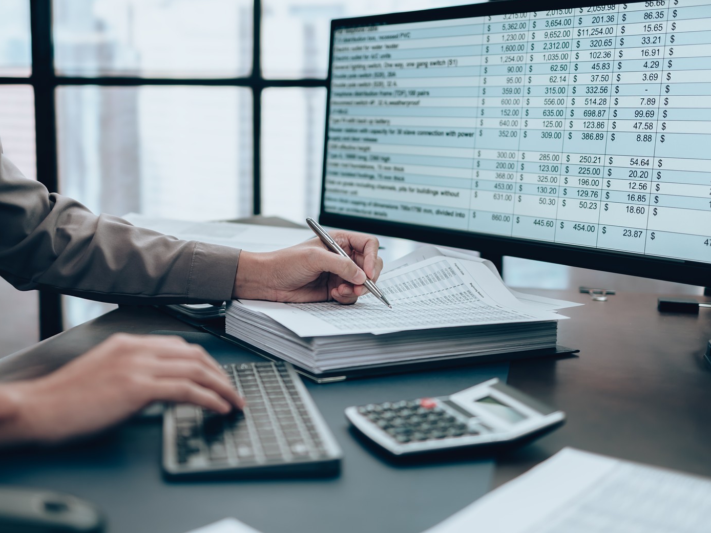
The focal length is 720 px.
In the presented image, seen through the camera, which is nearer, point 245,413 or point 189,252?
point 245,413

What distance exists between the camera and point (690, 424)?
71 centimetres

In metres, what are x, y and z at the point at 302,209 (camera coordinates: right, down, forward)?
(-0.14, -0.15, 1.89)

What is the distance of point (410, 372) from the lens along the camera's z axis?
2.73 ft

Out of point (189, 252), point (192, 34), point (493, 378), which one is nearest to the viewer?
point (493, 378)

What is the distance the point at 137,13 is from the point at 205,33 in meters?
0.19

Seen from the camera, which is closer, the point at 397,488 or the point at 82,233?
the point at 397,488

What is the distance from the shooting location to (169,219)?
143cm

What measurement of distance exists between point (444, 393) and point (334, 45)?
2.53 feet

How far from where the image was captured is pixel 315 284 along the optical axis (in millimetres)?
1034

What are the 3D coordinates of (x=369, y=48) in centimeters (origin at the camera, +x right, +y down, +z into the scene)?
(2, -38, 125)

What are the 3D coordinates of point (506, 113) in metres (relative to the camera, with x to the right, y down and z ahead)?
(0.22, -0.22, 1.07)

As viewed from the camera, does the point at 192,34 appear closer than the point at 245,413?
No

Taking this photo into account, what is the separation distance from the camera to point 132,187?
1932mm

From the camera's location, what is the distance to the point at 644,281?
1.68 metres

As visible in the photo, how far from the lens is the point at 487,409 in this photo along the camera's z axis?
66cm

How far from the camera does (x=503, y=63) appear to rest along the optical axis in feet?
3.51

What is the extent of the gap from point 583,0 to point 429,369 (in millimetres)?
543

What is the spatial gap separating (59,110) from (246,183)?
540 mm

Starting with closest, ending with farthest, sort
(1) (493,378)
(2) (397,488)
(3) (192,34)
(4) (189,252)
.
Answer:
(2) (397,488), (1) (493,378), (4) (189,252), (3) (192,34)

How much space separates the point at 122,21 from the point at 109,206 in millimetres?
488

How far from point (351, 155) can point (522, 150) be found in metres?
0.34

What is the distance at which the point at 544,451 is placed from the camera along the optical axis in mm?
641
